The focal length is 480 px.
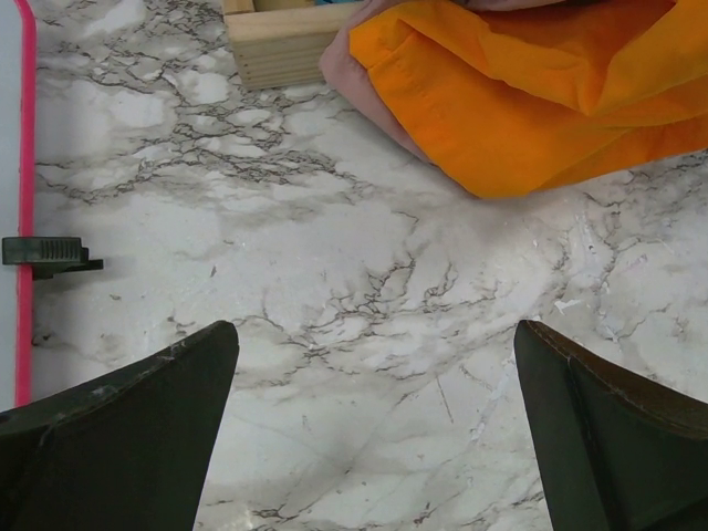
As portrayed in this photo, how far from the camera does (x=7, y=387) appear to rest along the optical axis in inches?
9.27

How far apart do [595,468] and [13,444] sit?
94 mm

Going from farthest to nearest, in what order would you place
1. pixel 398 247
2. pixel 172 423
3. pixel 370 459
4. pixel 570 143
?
1. pixel 398 247
2. pixel 370 459
3. pixel 570 143
4. pixel 172 423

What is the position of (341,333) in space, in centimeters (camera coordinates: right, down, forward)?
(-0.7, 4.1, 28.9)

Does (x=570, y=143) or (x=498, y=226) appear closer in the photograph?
(x=570, y=143)

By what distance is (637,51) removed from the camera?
0.147m

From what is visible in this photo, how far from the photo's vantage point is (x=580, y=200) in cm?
31.1

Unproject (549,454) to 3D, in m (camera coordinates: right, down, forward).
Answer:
(0.049, 0.047, 0.114)

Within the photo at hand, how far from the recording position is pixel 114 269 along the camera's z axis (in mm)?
290

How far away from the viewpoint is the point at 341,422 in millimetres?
281

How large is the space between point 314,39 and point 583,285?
22.4cm

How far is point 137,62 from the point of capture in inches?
12.32

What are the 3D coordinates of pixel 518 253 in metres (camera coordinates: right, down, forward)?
(0.107, -0.008, 0.303)

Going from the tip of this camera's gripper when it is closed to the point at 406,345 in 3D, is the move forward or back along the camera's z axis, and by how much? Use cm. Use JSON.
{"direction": "forward", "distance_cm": 14.1}

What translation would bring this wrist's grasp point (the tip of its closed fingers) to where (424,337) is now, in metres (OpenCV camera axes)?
(0.036, 0.024, 0.142)

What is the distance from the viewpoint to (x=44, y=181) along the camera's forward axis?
298mm

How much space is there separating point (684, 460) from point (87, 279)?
11.89 inches

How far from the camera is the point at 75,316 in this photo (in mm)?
285

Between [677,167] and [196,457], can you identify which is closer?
[196,457]

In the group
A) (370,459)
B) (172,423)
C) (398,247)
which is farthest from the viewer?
(398,247)

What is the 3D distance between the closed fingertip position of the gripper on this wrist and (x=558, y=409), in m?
0.059

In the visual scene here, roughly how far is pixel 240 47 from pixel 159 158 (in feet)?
0.280

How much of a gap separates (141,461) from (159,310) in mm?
204

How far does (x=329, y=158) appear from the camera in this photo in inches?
12.11

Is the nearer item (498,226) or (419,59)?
(419,59)

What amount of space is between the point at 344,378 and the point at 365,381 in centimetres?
1.3

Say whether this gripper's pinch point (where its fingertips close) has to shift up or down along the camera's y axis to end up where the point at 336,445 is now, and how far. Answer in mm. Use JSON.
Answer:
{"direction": "down", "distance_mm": 84}
